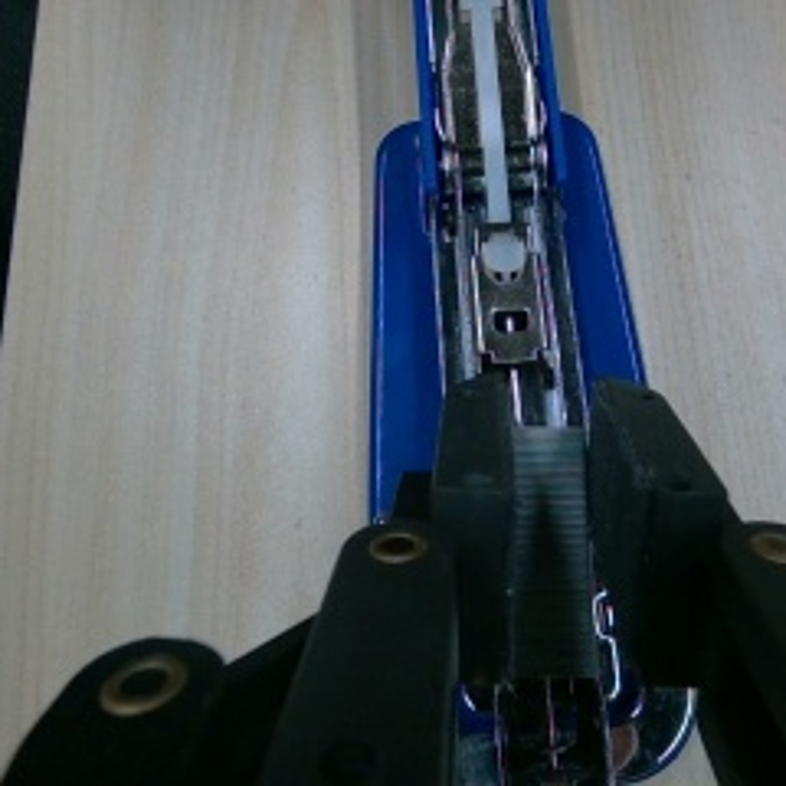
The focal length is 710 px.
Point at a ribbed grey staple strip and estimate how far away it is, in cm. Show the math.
Location: (548, 469)
Endpoints: (546, 429), (555, 675)
Apparent size = √((555 − 546)² + (675 − 429)²) = 246 px
Real size ≈ 3.2 cm
Depth = focal length × real size / apparent size = 710 × 3.2 / 246 = 9.2 cm
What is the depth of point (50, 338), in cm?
15.1
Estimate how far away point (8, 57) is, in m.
0.194
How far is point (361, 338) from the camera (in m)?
0.151
